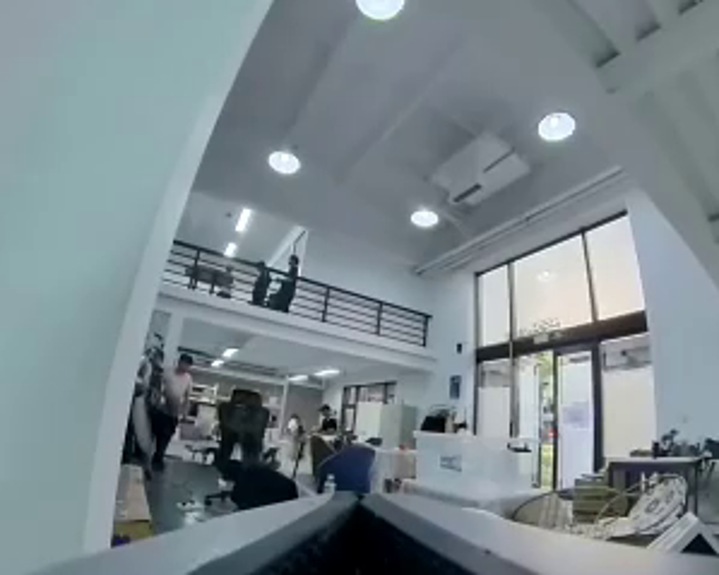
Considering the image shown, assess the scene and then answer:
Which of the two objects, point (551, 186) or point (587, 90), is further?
point (551, 186)

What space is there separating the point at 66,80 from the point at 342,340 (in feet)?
20.901

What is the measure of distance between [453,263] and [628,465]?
5074mm

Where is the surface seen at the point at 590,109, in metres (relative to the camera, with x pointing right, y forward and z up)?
(1.063, 1.455, 0.839)

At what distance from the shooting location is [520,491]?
1529 millimetres

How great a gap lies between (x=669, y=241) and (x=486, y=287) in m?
3.508

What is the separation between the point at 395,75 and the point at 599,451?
241.11 inches

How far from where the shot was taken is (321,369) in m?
7.258

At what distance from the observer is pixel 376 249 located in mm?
7824

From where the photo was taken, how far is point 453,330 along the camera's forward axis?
7.198 metres

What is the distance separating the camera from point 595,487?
333.7cm

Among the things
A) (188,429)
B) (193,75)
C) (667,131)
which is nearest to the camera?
(193,75)

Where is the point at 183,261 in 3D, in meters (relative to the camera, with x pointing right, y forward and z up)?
(-3.045, 5.958, 0.493)

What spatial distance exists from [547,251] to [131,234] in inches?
274.89

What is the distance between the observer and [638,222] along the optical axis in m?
4.548

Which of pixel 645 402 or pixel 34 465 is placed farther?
pixel 645 402

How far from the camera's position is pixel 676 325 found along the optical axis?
3736 millimetres

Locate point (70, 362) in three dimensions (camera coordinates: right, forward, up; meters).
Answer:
(-0.211, 0.220, -0.051)

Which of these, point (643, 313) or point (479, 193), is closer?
point (643, 313)

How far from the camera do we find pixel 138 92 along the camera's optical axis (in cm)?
30.5

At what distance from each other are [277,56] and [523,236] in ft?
16.742

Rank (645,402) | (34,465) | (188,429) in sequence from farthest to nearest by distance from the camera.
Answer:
(188,429) > (645,402) > (34,465)

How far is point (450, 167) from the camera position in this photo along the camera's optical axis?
5781 millimetres
